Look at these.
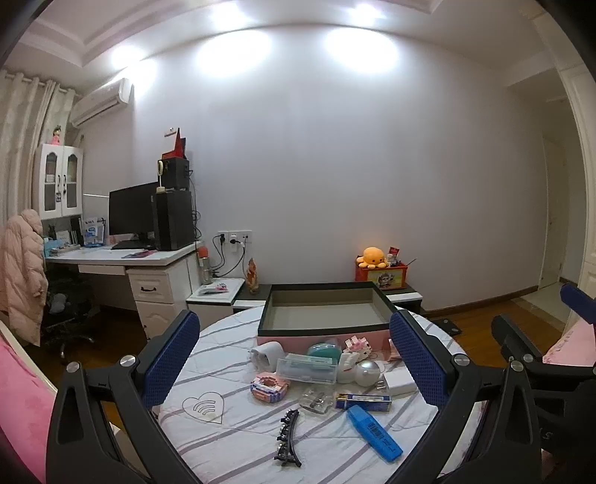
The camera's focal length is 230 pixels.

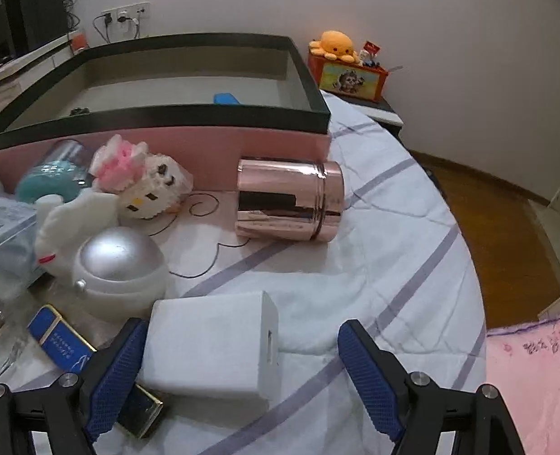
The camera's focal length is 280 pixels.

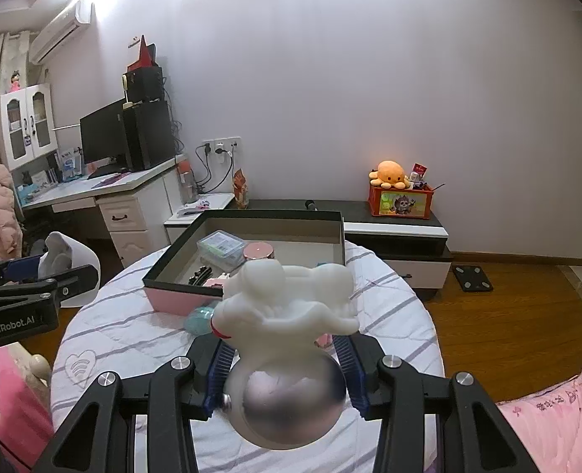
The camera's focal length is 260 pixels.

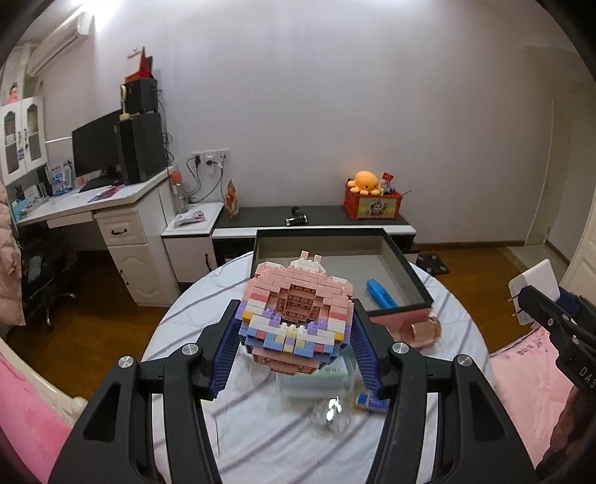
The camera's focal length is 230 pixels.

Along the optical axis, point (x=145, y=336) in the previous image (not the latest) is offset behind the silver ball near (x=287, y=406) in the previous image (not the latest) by 22 cm.
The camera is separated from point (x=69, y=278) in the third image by 12 cm.
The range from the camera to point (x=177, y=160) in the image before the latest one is 137 cm.
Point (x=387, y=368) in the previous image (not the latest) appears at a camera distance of 7 cm.
